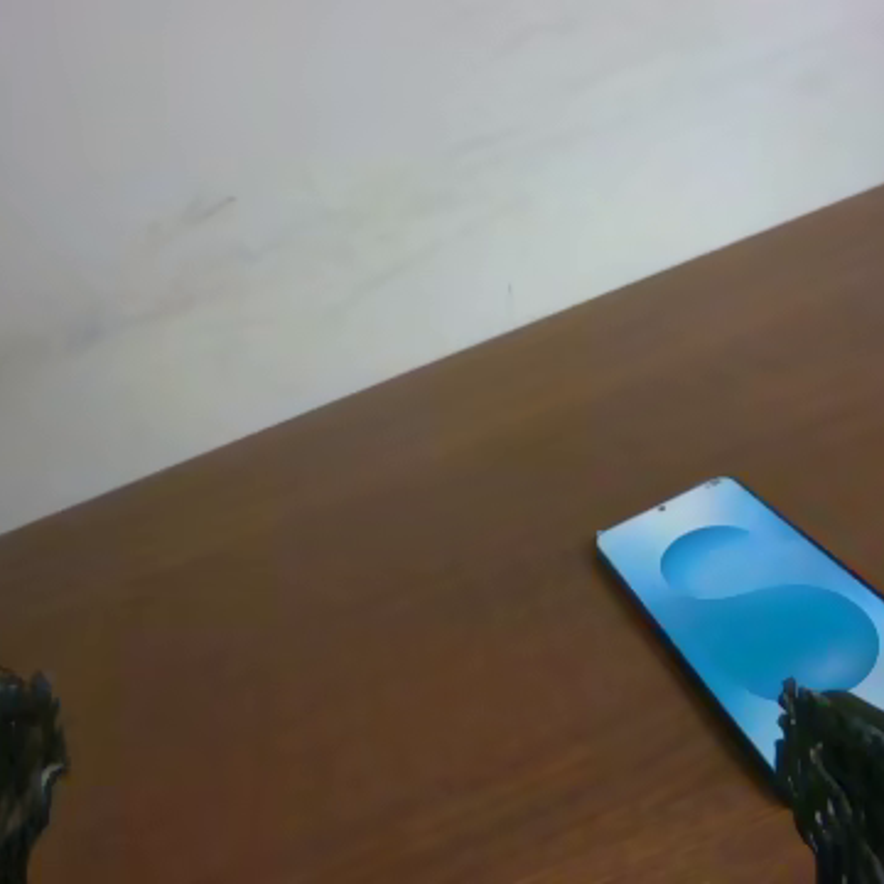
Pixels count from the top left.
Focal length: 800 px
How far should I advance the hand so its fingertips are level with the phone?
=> 17.7 cm
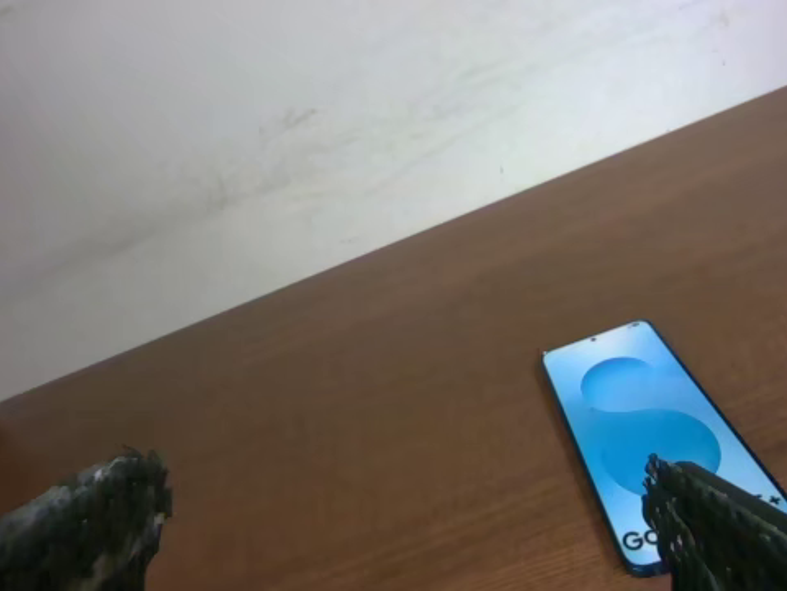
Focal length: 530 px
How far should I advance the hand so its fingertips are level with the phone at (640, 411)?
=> 16.7 cm
